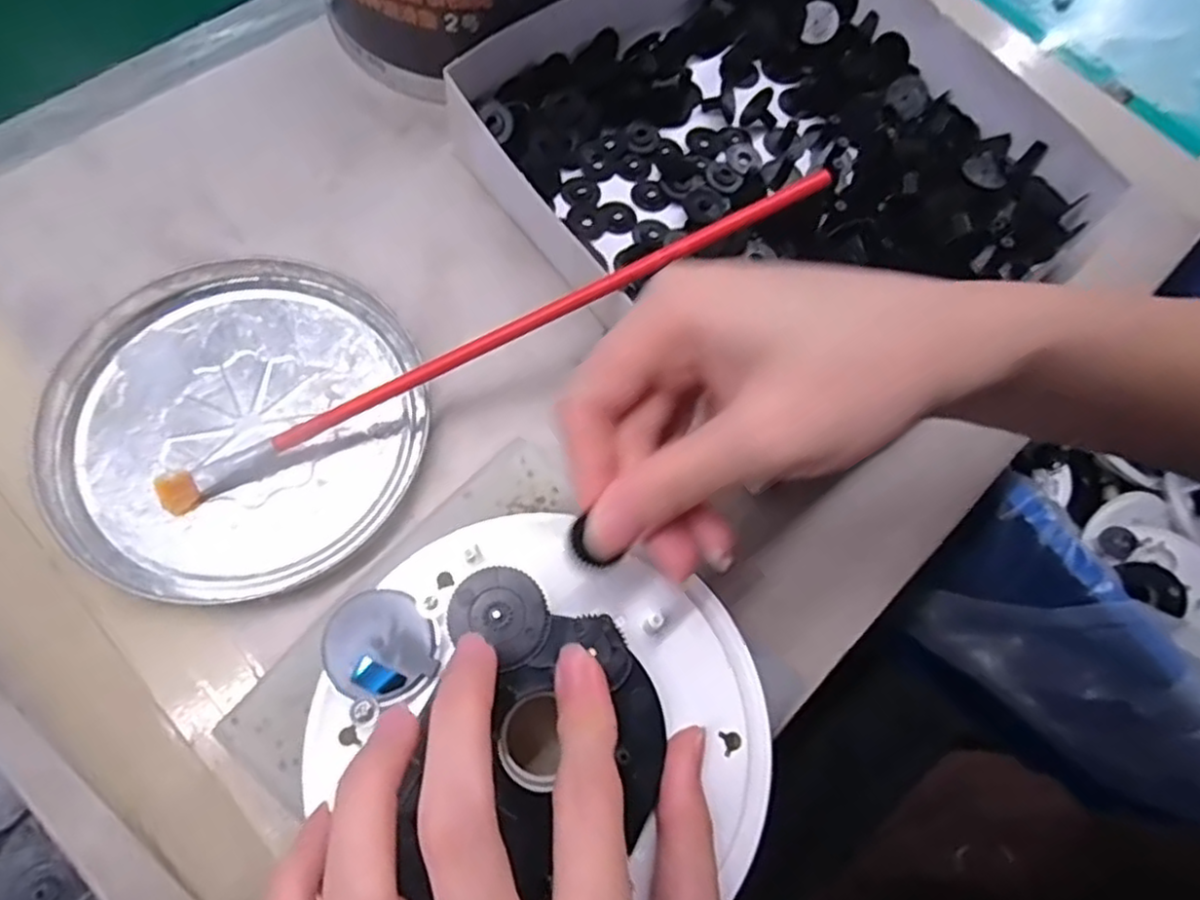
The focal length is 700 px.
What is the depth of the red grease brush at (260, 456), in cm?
24.3
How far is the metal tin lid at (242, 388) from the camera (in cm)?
25.3
